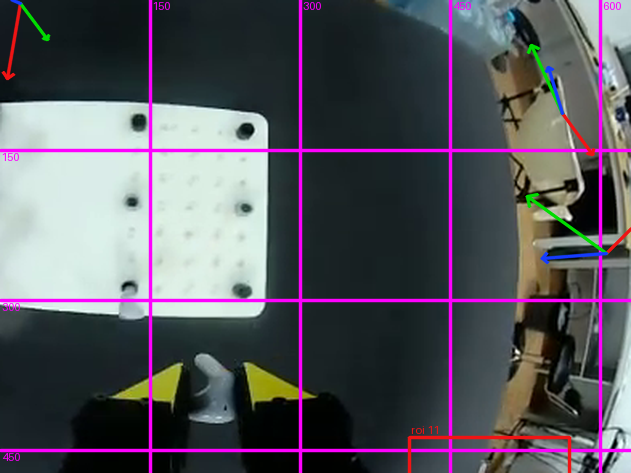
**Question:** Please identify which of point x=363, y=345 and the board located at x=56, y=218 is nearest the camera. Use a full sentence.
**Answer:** Comparing how far point x=363, y=345 and the board located at x=56, y=218 are from the camera, the nearer is the board located at x=56, y=218.

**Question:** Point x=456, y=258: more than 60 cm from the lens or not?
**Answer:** no

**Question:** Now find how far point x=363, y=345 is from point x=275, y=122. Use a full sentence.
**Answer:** As the crow flies, point x=275, y=122 to point x=363, y=345 is 20.8 cm.

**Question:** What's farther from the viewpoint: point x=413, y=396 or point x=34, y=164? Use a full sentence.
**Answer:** When point x=413, y=396 and point x=34, y=164 are compared by camera distance, the farther is point x=413, y=396.

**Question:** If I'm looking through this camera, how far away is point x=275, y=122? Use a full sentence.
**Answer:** The camera is separated from point x=275, y=122 by 26.8 cm.

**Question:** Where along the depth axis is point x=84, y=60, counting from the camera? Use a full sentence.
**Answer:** The camera is separated from point x=84, y=60 by 19.8 cm.

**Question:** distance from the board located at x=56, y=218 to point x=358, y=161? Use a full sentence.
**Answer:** A string stretched from the board located at x=56, y=218 to point x=358, y=161 would measure 25.3 cm.

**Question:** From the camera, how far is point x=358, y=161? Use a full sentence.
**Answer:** From the viewpoint of this photo, point x=358, y=161 is 30.3 cm away.

